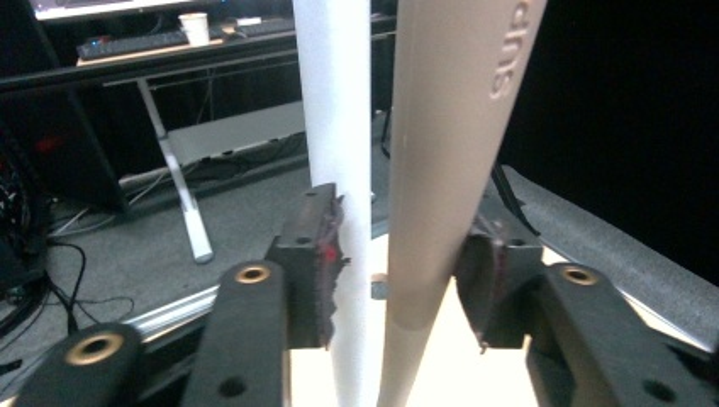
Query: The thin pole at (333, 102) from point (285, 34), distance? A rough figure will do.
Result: 3 ft
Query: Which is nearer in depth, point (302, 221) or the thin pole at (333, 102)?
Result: Point (302, 221)
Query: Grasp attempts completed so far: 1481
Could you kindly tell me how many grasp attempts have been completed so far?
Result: So far, 1481 grasp attempts have been completed.
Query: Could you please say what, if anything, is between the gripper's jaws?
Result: Two long, pale tube-like objects are between the gripper's jaws.
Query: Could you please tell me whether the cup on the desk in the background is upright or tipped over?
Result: Upright
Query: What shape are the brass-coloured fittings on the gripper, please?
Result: Round, like rings
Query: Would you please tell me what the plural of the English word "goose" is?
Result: Geese
